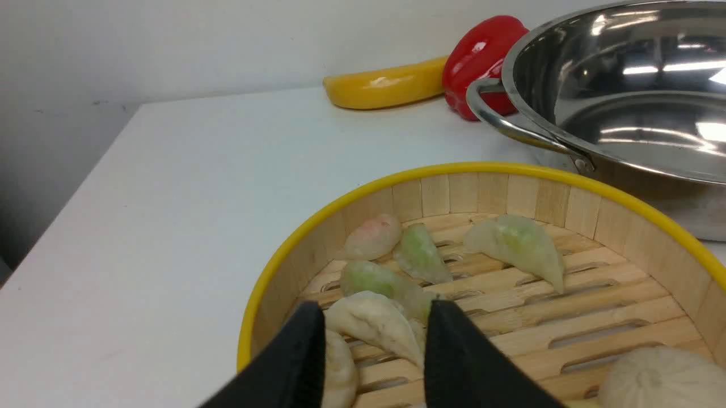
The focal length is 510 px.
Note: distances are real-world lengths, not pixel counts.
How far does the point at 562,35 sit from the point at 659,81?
0.09 meters

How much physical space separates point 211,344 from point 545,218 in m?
0.22

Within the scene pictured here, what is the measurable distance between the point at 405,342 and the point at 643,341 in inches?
4.71

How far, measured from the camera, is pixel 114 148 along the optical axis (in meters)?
0.51

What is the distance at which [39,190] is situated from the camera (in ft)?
2.22

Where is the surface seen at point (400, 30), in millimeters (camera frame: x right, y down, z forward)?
(36, -186, 530)

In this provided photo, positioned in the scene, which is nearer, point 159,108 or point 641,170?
point 641,170

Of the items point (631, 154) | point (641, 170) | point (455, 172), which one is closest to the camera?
point (641, 170)

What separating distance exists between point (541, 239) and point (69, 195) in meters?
0.63

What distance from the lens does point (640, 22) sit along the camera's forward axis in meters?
0.43

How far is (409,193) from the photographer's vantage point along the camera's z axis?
344 millimetres

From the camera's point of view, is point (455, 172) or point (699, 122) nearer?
point (455, 172)

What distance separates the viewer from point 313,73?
0.56m

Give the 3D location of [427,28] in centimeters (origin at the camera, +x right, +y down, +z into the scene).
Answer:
(6.4, -18.7, 52.7)

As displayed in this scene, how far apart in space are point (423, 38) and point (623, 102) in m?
0.21

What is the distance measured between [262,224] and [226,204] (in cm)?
4.5

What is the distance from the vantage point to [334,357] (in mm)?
239

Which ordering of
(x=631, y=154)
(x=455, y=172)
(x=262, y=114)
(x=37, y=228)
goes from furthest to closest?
(x=37, y=228) > (x=262, y=114) > (x=631, y=154) > (x=455, y=172)

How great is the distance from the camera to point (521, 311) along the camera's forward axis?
0.28m

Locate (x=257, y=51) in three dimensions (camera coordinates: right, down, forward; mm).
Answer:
(-115, -170, 550)

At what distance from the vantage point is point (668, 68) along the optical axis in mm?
424

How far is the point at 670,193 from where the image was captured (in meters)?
0.28

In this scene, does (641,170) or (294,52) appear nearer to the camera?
(641,170)
